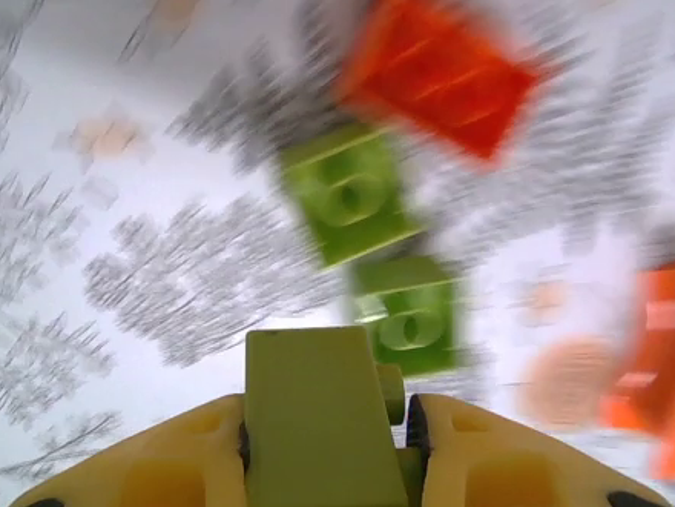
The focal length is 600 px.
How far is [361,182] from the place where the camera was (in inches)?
6.35

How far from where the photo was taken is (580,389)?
230mm

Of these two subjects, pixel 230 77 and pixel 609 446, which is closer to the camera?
pixel 230 77

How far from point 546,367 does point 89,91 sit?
180 mm

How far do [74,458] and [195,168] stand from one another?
10.7cm

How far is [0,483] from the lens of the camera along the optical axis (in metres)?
0.20

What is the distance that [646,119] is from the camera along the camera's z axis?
0.635ft

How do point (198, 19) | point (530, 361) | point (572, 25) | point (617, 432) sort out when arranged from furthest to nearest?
point (617, 432) > point (530, 361) > point (572, 25) > point (198, 19)

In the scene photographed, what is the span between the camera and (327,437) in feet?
0.26

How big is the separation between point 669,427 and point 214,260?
162 mm

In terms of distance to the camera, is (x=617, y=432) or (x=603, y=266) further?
(x=617, y=432)

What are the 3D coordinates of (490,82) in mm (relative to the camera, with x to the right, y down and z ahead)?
(41, -46, 157)

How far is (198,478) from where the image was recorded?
0.07 metres

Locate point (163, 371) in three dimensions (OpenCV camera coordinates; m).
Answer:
(-0.056, 0.038, 0.194)

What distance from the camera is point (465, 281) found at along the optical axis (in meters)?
0.20

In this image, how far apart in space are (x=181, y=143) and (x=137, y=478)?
11.5 cm

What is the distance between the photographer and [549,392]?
0.23 m

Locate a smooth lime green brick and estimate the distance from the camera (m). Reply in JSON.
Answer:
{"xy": [310, 378], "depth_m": 0.086}
